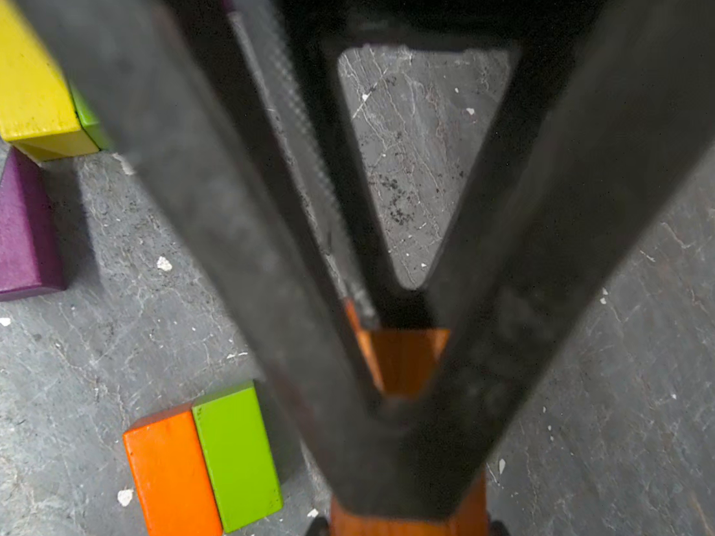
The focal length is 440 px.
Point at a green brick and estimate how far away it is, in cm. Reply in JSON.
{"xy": [239, 462], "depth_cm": 21.2}
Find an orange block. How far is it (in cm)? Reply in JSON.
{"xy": [161, 441], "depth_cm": 20.0}
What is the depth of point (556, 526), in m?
0.318
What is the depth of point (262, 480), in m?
0.215
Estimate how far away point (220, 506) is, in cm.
20.8
